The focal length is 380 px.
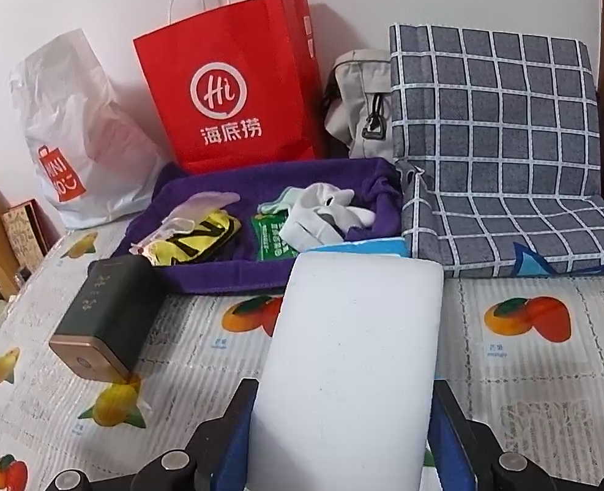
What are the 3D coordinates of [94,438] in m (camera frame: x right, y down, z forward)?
(-0.199, 0.169, 0.278)

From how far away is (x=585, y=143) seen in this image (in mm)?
358

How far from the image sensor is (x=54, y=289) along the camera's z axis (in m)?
0.489

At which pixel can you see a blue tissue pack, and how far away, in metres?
(352, 390), 0.092 metres

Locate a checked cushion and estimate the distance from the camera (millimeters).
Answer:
(502, 139), 391 millimeters

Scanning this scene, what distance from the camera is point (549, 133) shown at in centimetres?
37.2

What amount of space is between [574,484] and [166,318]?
0.390m

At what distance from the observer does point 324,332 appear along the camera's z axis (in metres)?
0.104

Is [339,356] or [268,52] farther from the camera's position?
[268,52]

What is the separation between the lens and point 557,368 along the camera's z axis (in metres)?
0.239

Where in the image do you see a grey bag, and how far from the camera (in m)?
[358,103], 0.485 m

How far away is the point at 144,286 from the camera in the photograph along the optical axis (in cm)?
36.7

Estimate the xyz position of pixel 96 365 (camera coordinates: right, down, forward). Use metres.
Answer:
(-0.201, 0.106, 0.310)

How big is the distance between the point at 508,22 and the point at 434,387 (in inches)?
23.58

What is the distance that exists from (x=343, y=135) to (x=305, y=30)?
0.556 ft

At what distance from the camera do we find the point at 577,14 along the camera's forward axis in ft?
1.315

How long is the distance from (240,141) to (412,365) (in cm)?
49.3

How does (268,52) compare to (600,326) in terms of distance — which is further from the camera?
(268,52)

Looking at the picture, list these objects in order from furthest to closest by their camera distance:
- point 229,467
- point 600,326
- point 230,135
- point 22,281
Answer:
point 22,281 → point 230,135 → point 600,326 → point 229,467

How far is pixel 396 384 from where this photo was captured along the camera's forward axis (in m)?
0.089
